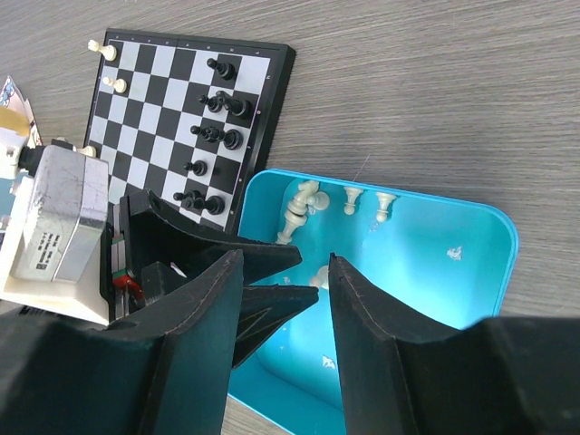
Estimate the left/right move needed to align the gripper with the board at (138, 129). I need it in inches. Should be 6.9 inches to the left.
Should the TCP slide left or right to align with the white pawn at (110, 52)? It's left for the white pawn at (110, 52).
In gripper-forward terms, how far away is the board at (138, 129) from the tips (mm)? Approx. 256 millimetres.
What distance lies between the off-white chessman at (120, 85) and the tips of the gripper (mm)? I'd put it at 376 millimetres.
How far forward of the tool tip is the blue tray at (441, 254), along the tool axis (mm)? About 61 millimetres, forward only.
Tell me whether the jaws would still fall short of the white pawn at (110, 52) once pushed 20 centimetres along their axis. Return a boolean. true
